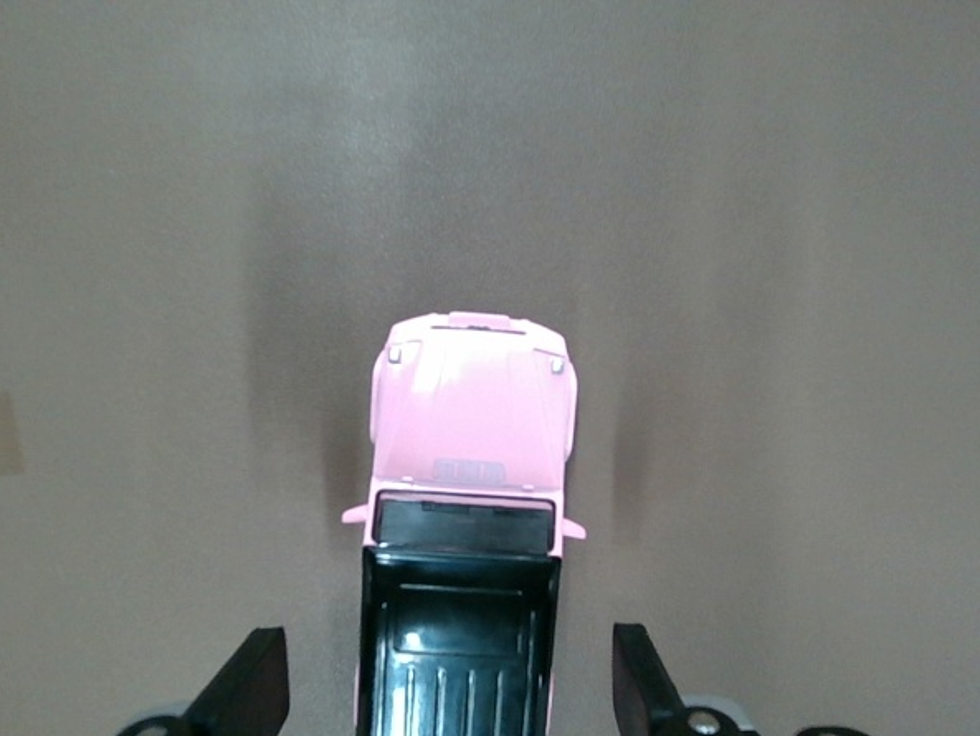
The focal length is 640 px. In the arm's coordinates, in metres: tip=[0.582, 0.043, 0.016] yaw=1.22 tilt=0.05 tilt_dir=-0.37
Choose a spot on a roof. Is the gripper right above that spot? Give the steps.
Roof: at (453, 695)
Spot straight below the gripper: (452, 646)
Gap right in the picture ≈ 0.002 m
Gap up in the picture ≈ 0.000 m
Picture right, in the arm's axes = (cos(yaw), sin(yaw)) = (cos(1.22), sin(1.22)) = (0.344, 0.939)
Picture up, in the arm's axes = (-sin(yaw), cos(yaw)) = (-0.939, 0.344)
Move = gap right × picture right + gap up × picture up = 0.002 × (0.344, 0.939) + 0.000 × (-0.939, 0.344) = (0.001, 0.002) m
New position = tip + move = (0.582, 0.043) + (0.001, 0.002) = (0.583, 0.045) m
Distance to move = √(0.001² + 0.002²) = 0.002 m
Lined up (within 0.02 m)? 0.002 < 0.02, so yes
